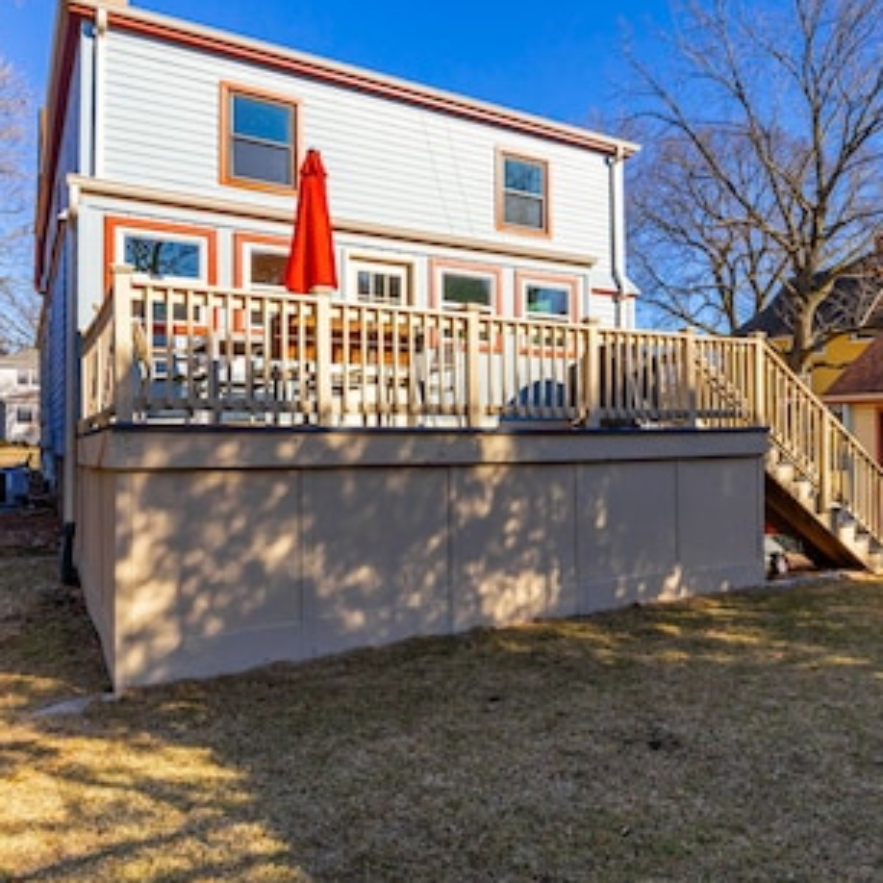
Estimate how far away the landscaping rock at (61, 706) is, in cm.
470.3
